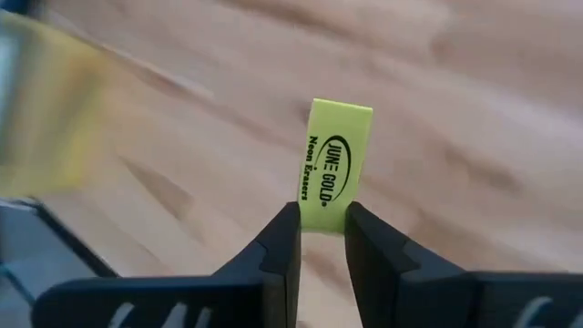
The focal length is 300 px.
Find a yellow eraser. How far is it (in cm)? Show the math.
Pixel: (334, 164)
Endpoints: (322, 231), (343, 103)
Size in pixels = sqrt((343 - 322)^2 + (231 - 103)^2) = 130 px
Actual size ≈ 4.5 cm
Distance from the camera = focal length * actual size / size in pixels = 300 * 4.5 / 130 = 10.4 cm
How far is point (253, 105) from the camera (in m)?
0.264
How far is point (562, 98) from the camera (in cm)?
17.6
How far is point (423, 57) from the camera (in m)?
0.208
